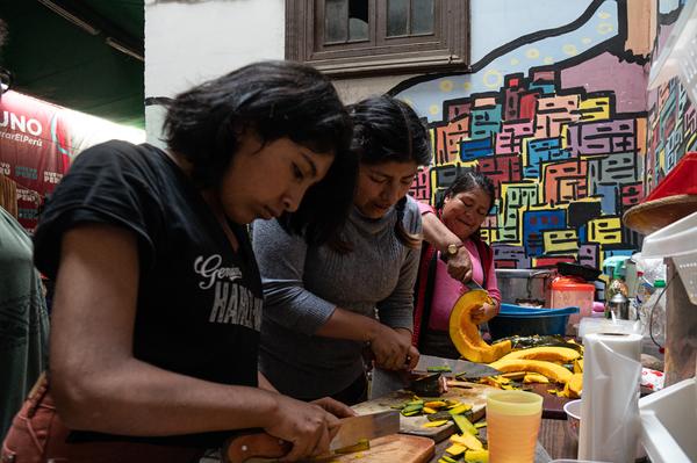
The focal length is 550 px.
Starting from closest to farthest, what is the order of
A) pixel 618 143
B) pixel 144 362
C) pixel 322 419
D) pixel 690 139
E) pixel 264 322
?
pixel 144 362, pixel 322 419, pixel 264 322, pixel 690 139, pixel 618 143

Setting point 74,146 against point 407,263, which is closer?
point 407,263

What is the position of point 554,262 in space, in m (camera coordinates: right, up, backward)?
(1.65, -0.25, -4.36)

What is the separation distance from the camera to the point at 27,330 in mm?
1862

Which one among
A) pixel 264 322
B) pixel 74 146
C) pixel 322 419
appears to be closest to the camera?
pixel 322 419

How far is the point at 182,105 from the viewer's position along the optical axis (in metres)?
1.23

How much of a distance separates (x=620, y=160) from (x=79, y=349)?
4.25 m

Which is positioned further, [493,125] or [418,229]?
[493,125]

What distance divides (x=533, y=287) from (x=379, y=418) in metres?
2.98

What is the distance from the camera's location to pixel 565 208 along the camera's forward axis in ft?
14.2

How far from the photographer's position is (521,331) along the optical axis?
3059mm

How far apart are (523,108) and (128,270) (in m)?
4.08

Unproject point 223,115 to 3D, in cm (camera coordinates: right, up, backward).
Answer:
(-26, 25, -116)

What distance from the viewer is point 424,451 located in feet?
4.43

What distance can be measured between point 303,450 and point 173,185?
0.63 m

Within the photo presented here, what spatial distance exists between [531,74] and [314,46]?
1893 millimetres

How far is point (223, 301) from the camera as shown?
115 centimetres

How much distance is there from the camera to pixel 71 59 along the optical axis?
7613 mm

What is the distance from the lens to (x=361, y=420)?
1353 millimetres

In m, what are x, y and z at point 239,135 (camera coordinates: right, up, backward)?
(-0.23, 0.21, -1.18)

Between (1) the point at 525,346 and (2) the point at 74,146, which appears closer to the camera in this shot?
(1) the point at 525,346

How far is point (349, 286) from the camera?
6.26 feet

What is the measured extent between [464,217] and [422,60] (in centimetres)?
194
